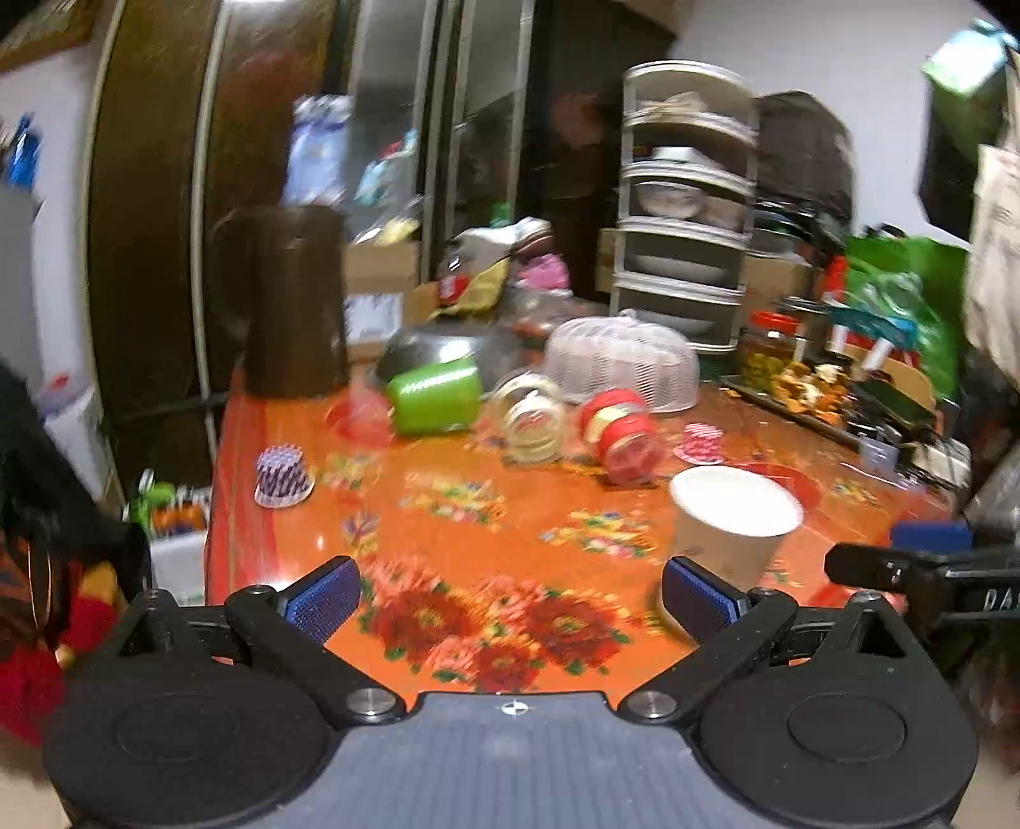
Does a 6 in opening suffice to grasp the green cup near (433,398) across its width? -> Yes
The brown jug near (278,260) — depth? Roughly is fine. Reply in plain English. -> It's roughly 20 in from the lens.
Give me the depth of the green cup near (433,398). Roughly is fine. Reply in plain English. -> Somewhere near 18 in.
